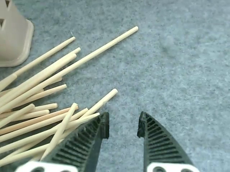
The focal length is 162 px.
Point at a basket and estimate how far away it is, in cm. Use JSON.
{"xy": [12, 39], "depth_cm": 16.9}
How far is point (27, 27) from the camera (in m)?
0.20
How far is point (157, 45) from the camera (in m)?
0.20
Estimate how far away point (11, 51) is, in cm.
17.2
